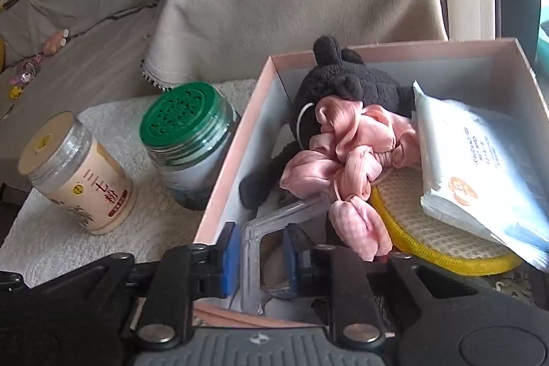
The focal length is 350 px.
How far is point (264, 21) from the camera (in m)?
0.298
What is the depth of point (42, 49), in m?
1.252
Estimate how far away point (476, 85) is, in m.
0.219
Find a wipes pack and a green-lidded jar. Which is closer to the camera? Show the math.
Wipes pack: at (483, 186), depth ≈ 12.8 cm
Green-lidded jar: at (188, 127), depth ≈ 22.5 cm
Compare the depths: 12.8 < 22.5
Closer to the camera: wipes pack
